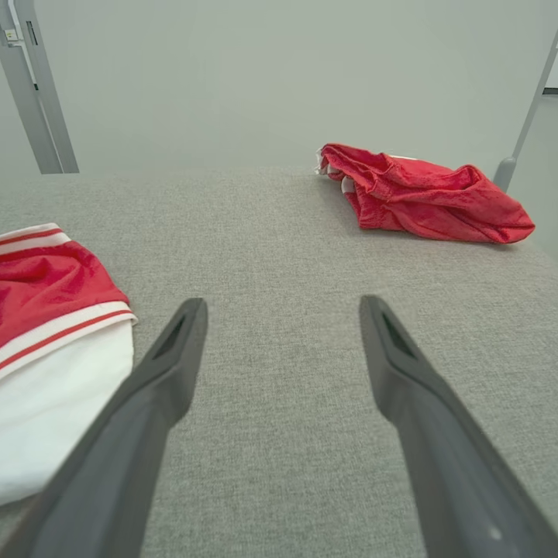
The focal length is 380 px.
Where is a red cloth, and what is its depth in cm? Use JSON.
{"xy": [428, 200], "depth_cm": 30.3}
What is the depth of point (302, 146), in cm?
79.3
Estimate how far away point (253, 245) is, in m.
0.305
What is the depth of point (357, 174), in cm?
31.7
